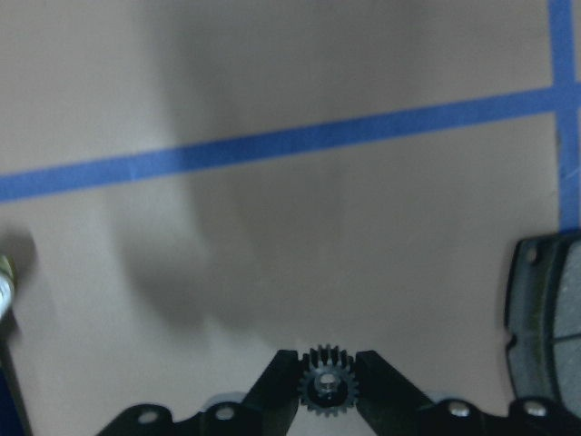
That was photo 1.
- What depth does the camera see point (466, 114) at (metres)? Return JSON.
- {"answer_m": 0.169}
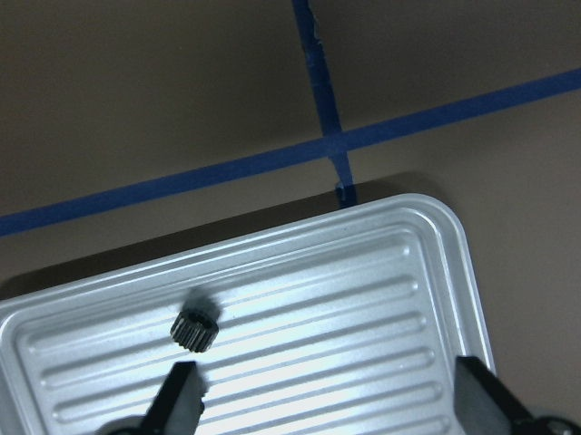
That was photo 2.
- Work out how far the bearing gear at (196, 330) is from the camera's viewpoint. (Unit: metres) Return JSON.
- {"answer_m": 0.210}
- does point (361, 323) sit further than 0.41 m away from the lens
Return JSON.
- {"answer": false}
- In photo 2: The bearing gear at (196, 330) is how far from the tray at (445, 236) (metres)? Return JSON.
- {"answer_m": 0.134}
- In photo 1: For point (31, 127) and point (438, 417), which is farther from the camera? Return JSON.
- {"answer": "point (31, 127)"}
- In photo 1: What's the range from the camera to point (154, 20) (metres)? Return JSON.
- {"answer_m": 0.153}
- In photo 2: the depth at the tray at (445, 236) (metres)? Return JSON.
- {"answer_m": 0.213}
